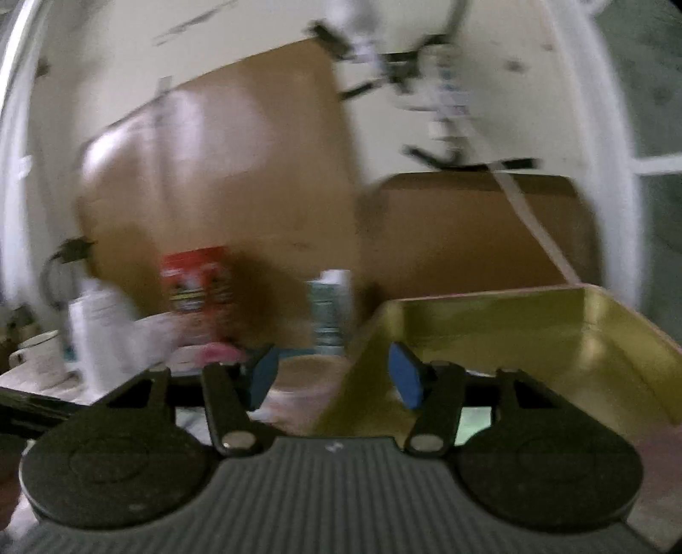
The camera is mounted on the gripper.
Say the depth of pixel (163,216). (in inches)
Approximately 23.2 in

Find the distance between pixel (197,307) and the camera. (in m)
Approximately 0.473 m

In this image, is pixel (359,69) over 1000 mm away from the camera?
No

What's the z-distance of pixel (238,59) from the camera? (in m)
Approximately 0.486 m

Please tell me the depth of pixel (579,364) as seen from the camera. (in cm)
Approximately 28.3 cm

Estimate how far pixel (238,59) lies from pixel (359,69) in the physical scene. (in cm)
Approximately 23.8 cm

